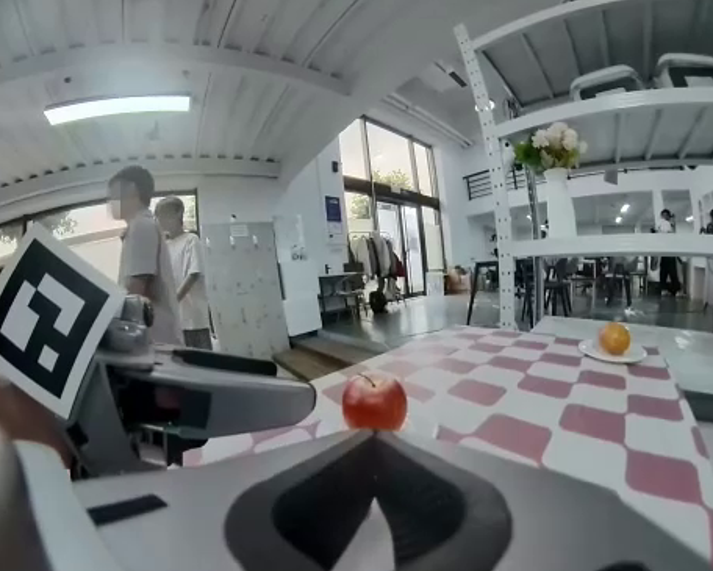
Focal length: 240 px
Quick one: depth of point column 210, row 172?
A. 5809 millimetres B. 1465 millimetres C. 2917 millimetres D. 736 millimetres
C
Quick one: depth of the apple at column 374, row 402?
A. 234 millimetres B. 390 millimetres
A
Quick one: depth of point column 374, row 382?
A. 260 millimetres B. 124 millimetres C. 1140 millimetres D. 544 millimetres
A
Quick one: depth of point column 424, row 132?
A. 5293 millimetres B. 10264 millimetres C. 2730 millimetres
A
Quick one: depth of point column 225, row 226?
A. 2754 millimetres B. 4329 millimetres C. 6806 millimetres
A
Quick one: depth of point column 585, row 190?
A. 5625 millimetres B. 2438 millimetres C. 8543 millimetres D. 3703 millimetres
D
